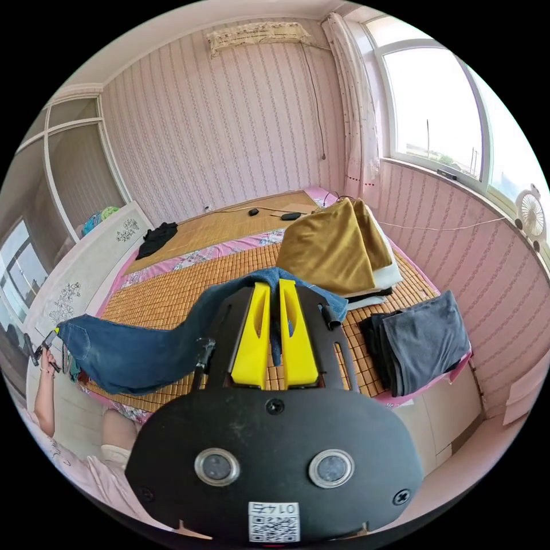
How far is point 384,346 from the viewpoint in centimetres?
35.5

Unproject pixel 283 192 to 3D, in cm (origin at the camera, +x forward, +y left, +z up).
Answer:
(162.1, -7.3, 98.9)

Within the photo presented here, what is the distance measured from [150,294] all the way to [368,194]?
1.998m

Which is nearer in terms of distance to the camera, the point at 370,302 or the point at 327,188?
the point at 370,302

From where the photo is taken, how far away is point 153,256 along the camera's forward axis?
1.170 metres

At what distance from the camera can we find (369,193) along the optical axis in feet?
4.311

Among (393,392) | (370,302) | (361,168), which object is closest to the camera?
(393,392)

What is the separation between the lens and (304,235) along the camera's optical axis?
436 mm

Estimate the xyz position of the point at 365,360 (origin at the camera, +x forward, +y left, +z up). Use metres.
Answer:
(0.395, -0.255, -0.226)

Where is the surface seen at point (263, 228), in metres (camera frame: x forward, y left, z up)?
(1.058, 0.091, 0.360)

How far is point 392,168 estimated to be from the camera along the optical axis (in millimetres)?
951

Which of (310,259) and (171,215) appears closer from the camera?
(310,259)

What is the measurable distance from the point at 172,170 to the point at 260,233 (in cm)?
127.6

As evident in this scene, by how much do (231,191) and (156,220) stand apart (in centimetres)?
97.6

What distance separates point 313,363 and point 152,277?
1.253 metres

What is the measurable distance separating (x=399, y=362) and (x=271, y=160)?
1810 millimetres

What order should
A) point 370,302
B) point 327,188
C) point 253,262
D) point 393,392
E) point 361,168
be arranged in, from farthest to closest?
point 327,188, point 361,168, point 253,262, point 370,302, point 393,392

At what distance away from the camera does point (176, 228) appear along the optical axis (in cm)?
148.9

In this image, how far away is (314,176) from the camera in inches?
60.26

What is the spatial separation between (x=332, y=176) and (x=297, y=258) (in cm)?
169.7

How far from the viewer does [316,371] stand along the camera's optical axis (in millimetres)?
62

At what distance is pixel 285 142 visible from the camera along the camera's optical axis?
123.4 centimetres

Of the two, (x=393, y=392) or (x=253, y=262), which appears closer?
(x=393, y=392)
